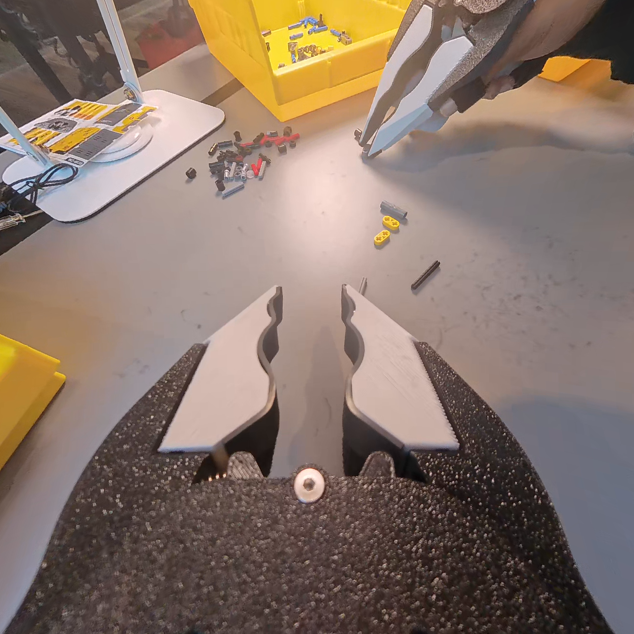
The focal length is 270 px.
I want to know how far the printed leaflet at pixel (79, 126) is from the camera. 0.34 m
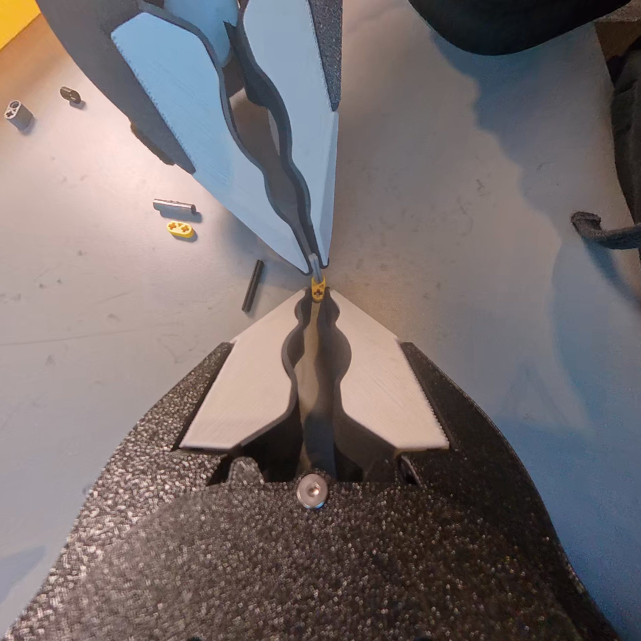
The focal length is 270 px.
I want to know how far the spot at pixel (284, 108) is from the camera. 0.10 m
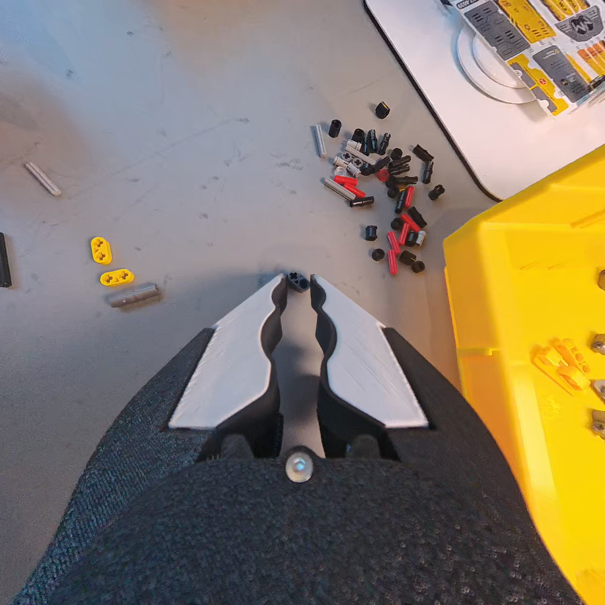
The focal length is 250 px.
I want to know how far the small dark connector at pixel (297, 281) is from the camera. 0.15 m
